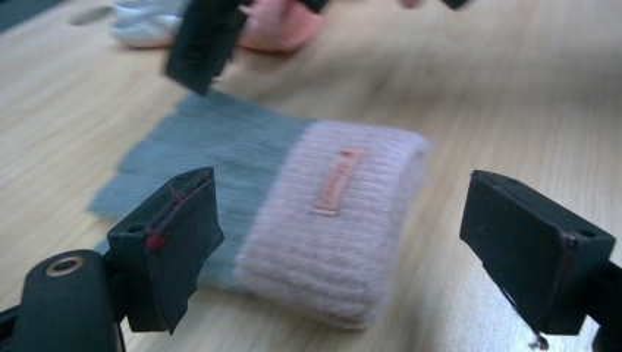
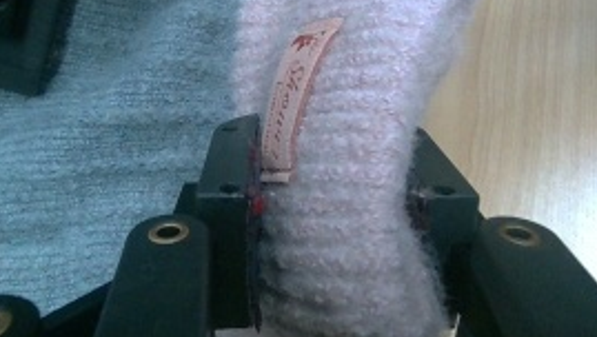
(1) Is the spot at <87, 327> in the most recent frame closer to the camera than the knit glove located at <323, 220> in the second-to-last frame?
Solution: yes
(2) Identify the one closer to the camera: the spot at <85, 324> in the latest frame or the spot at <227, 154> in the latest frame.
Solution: spot at <85, 324> in the latest frame
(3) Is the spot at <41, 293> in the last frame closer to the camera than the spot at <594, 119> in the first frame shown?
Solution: yes
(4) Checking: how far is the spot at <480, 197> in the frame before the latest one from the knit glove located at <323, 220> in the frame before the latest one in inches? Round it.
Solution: 2
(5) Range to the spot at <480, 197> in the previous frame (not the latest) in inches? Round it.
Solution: 3
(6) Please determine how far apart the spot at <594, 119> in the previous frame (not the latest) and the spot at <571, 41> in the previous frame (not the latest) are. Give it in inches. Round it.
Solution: 3
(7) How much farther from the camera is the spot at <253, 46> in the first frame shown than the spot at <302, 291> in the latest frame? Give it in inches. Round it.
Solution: 6
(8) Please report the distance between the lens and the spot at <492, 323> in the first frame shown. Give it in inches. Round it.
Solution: 5
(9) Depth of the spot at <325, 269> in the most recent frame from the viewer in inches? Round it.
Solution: 3
